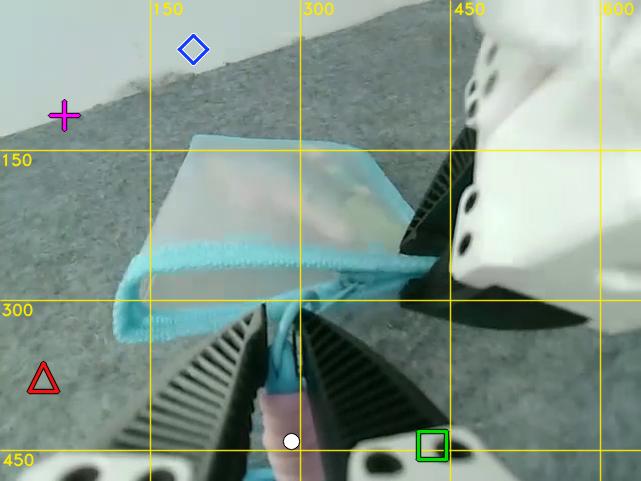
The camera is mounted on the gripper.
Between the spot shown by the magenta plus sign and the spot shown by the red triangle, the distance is 24 centimetres.
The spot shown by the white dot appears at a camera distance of 13 centimetres.
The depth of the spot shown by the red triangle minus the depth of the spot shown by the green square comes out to 16 centimetres.
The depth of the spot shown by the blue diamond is 38 centimetres.
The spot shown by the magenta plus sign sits 37 centimetres from the camera.
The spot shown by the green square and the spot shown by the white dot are 6 centimetres apart.
